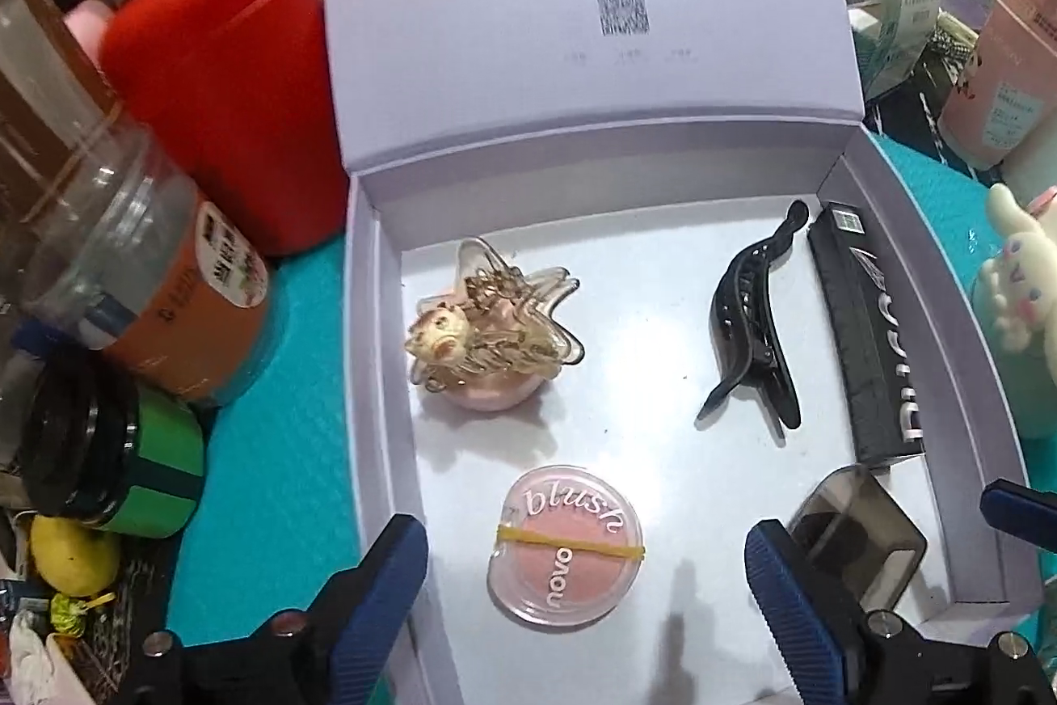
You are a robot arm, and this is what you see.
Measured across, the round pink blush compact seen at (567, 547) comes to 5.0cm.
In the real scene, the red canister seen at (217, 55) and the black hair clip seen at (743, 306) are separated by 21.9cm, point to point.
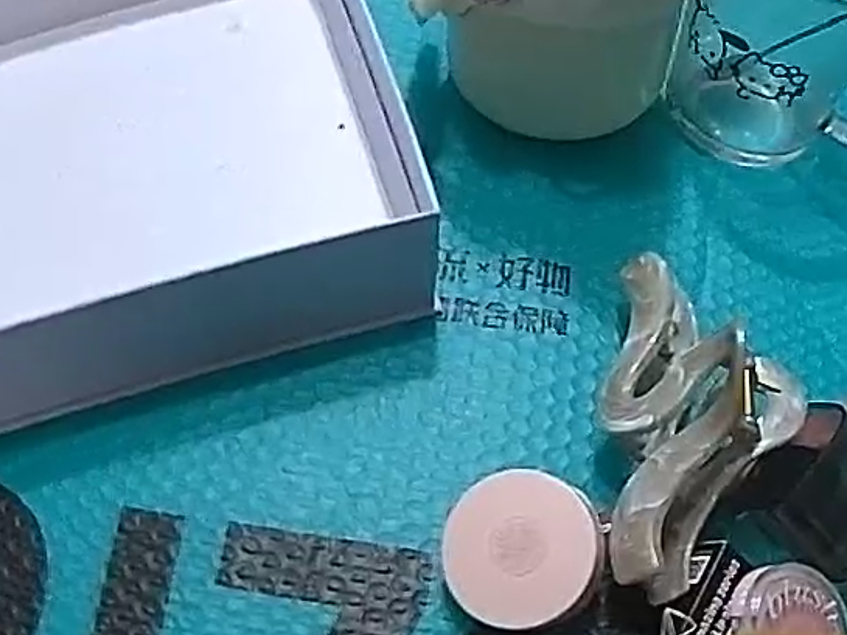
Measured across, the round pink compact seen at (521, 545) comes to 5.1cm.
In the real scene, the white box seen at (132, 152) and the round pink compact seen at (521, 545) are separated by 24.4cm, point to point.
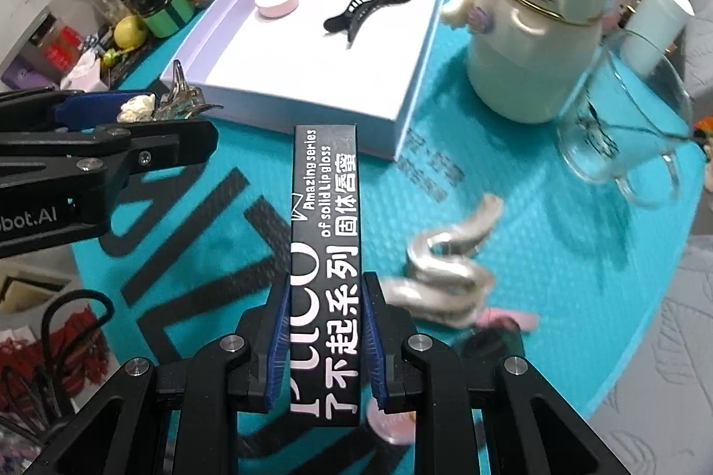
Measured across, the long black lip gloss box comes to 2.5cm.
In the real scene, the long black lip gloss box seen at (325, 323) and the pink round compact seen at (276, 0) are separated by 33.9cm, point to point.
